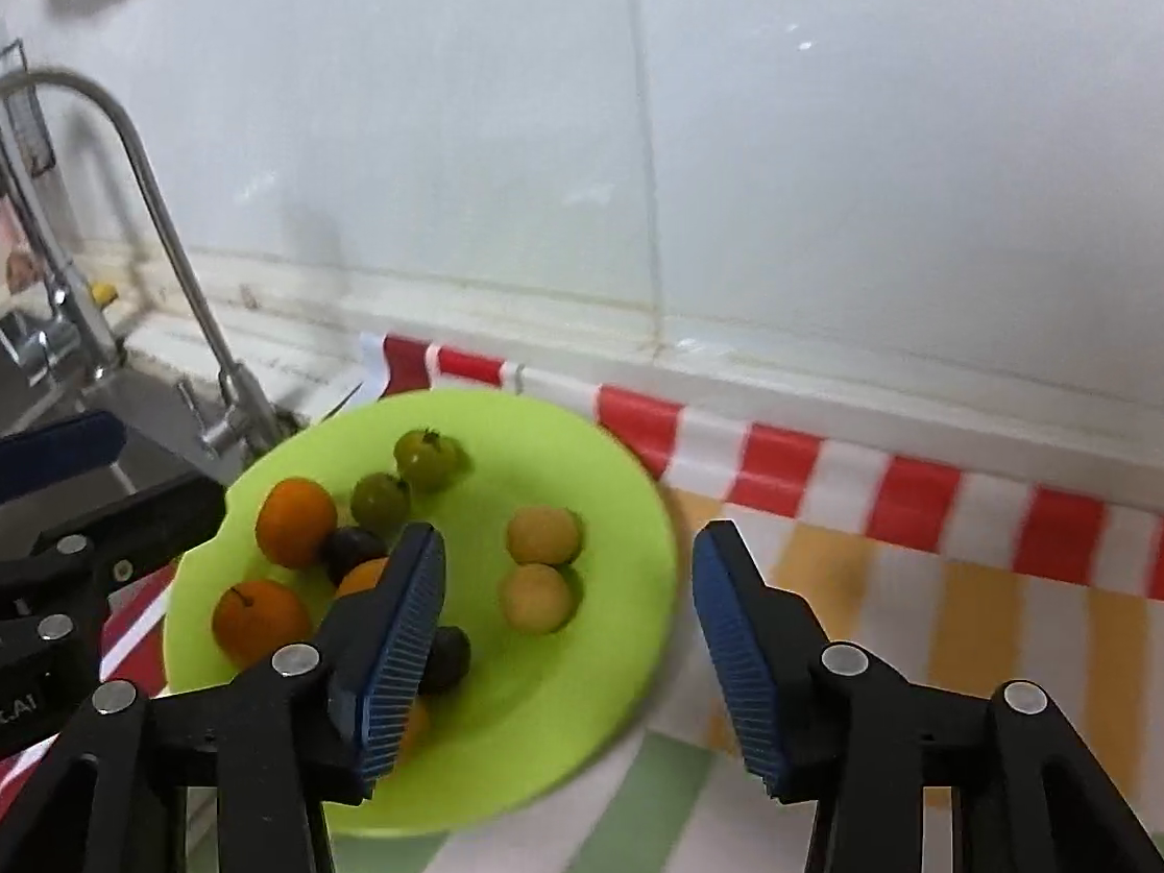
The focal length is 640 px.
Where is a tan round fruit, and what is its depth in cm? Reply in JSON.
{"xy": [538, 533], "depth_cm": 24.4}
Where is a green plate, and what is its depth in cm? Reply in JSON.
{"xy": [538, 703], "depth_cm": 20.0}
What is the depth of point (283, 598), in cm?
21.8
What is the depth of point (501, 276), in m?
0.327
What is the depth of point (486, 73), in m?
0.257
